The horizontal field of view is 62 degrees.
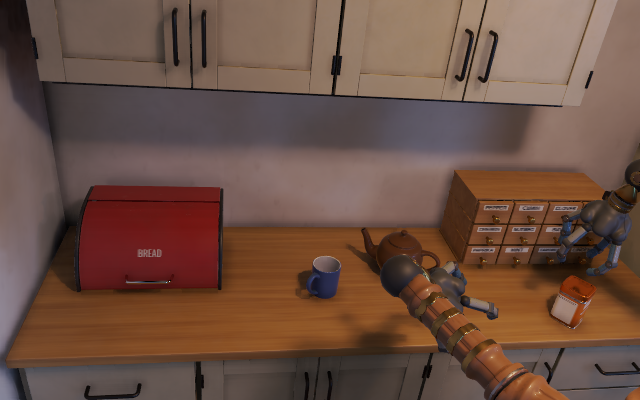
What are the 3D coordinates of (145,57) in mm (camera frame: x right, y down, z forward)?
(-387, -316, 1174)

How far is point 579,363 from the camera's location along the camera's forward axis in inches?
59.55

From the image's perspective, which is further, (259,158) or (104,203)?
(259,158)

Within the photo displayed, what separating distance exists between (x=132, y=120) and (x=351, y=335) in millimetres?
867

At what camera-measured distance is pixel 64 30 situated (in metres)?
1.123

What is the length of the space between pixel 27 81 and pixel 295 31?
707 mm

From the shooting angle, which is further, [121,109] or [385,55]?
[121,109]

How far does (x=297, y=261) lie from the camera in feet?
5.330

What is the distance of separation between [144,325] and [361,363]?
0.563 meters

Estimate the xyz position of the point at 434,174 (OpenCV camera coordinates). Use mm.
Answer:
(382, -85, 1768)

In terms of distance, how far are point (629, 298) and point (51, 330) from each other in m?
1.637

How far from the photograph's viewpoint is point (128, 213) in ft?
4.765

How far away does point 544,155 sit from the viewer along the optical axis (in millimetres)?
1790

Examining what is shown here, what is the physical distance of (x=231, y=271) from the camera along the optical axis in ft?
5.090

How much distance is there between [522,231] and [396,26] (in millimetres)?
802

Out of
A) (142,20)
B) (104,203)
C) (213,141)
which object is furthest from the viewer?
(213,141)

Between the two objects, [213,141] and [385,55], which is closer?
[385,55]

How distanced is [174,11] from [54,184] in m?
0.748

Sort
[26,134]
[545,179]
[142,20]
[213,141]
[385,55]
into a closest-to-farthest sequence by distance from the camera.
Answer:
[142,20], [385,55], [26,134], [213,141], [545,179]

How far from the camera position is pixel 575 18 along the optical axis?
1.266m

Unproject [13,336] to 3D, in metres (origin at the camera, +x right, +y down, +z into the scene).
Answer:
(-0.738, 0.329, 1.275)

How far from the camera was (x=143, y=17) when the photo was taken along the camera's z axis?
1132mm

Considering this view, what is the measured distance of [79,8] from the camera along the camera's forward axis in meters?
1.105
